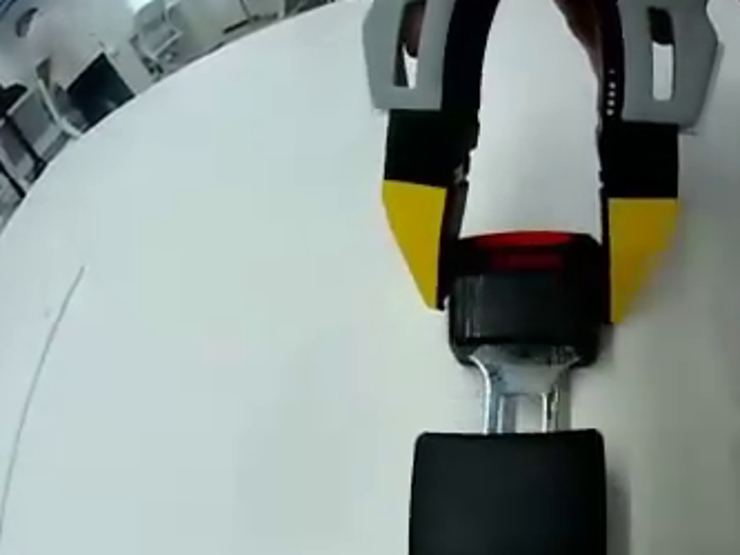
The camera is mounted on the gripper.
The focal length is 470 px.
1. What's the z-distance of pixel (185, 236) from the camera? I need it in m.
0.286 metres
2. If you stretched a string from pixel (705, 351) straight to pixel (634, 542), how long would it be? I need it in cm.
7.0 centimetres
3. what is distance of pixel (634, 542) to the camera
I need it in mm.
101 millimetres
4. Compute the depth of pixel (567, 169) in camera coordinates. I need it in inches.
7.9 inches
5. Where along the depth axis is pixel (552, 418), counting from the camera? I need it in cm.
13.2 centimetres
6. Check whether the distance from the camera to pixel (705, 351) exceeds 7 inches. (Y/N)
N
